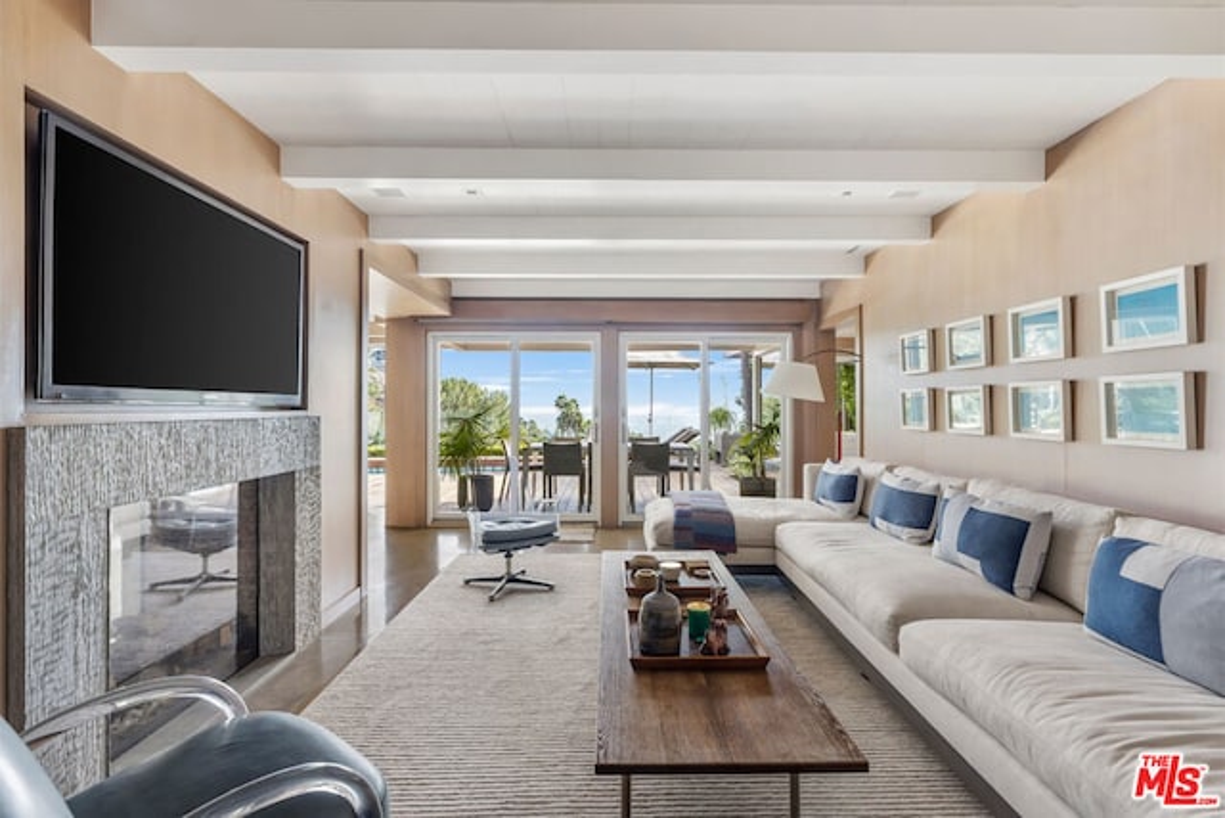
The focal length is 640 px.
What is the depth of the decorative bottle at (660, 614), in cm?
215.2
